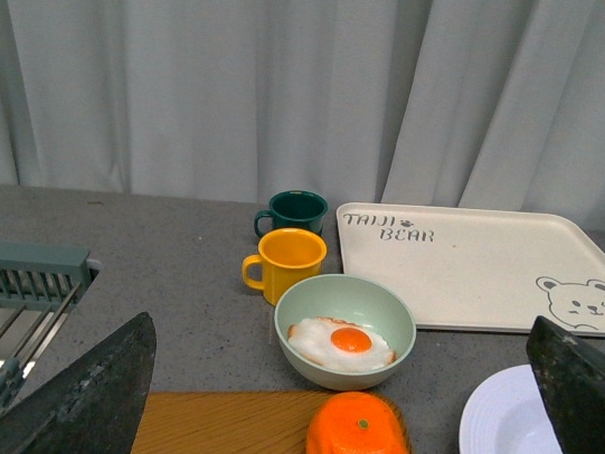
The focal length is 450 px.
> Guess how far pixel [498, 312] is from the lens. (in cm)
53.0
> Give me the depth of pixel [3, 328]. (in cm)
54.1
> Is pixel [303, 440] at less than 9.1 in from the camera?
no
